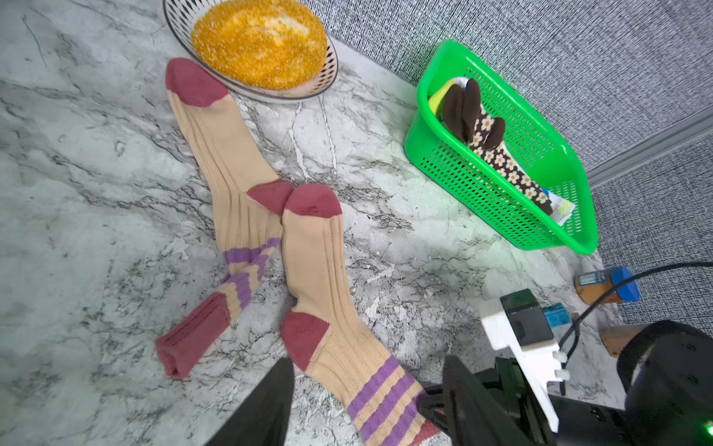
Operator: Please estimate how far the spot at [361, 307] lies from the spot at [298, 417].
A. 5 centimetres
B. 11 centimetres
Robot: B. 11 centimetres
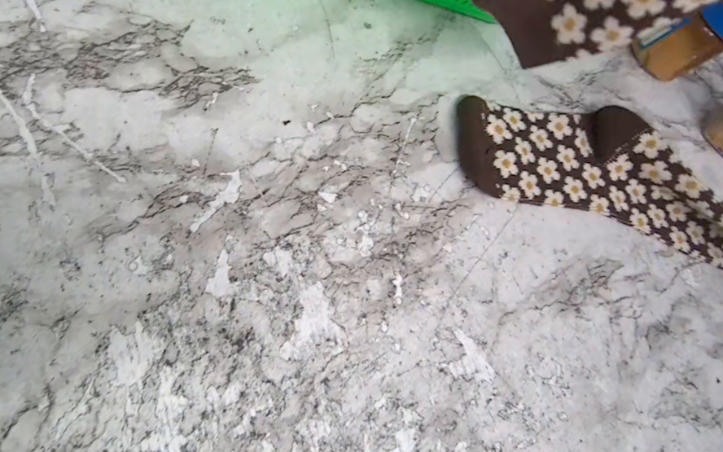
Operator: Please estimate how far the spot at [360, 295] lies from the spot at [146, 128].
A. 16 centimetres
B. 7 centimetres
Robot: A. 16 centimetres
